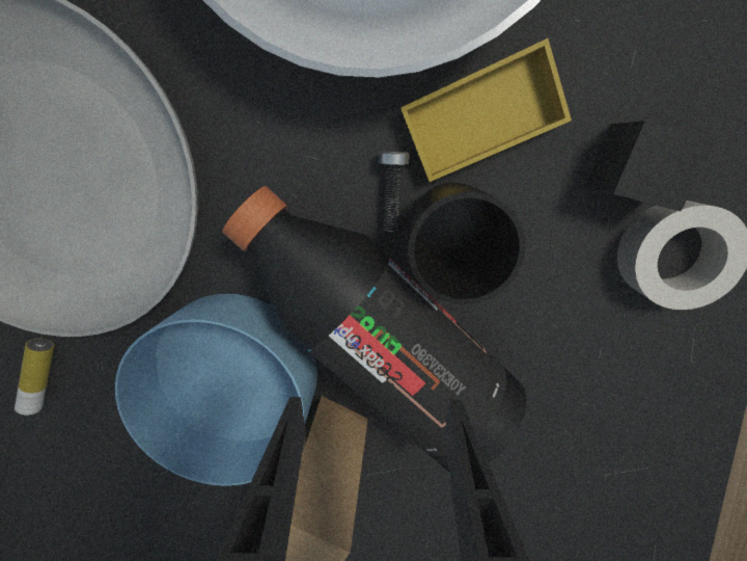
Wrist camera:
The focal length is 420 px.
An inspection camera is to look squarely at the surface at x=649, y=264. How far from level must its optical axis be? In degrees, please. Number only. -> 90
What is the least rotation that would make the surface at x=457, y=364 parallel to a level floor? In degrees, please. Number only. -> 45
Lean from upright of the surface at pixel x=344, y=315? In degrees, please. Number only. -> 79
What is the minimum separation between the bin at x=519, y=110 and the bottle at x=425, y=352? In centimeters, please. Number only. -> 4.0
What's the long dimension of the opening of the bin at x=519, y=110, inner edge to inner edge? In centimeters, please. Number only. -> 6.5
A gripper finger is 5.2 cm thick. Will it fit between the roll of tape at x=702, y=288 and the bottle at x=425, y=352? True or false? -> true
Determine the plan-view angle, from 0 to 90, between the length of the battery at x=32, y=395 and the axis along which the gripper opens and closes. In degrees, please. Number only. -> 67
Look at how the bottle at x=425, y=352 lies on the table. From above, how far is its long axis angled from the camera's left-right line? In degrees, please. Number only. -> 44
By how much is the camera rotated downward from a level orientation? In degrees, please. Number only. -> 71
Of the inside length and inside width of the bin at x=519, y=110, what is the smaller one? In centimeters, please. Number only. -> 3.2
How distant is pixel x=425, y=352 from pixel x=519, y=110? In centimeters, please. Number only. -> 12.5
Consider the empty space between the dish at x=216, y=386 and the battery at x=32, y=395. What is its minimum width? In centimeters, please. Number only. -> 6.4
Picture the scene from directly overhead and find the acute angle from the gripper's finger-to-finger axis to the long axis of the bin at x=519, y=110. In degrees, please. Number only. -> 24
